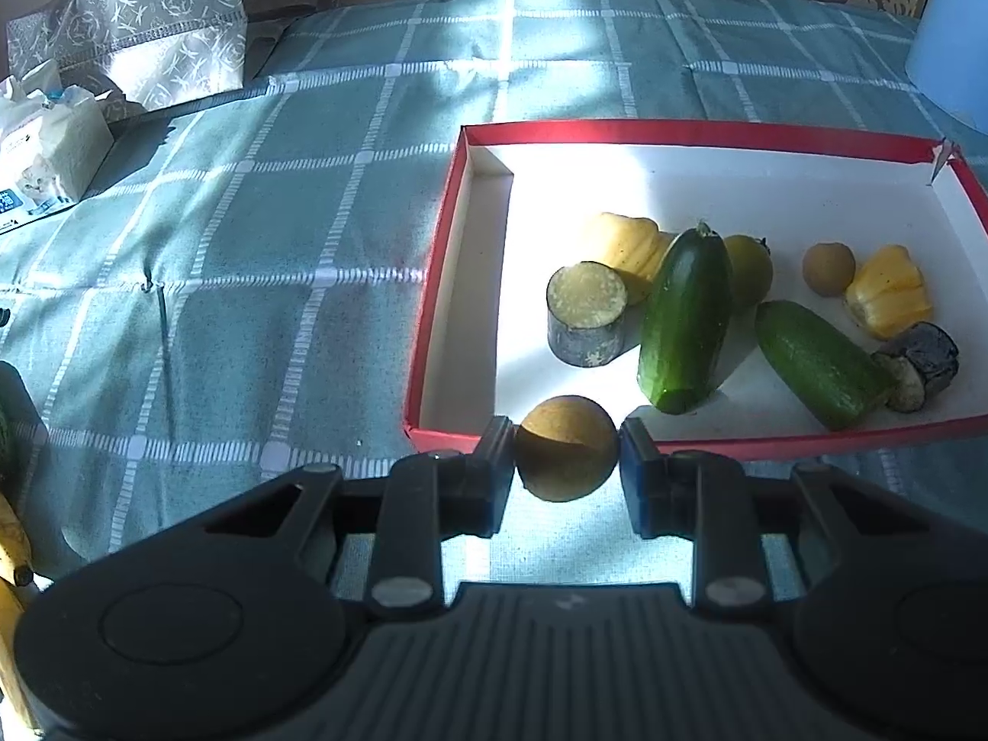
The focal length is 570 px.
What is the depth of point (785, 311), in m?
0.236
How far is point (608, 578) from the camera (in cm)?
19.2
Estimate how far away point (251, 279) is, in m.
0.280
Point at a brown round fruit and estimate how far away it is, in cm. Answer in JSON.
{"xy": [568, 438], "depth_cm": 14.2}
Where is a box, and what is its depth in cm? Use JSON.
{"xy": [521, 190], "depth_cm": 31.9}
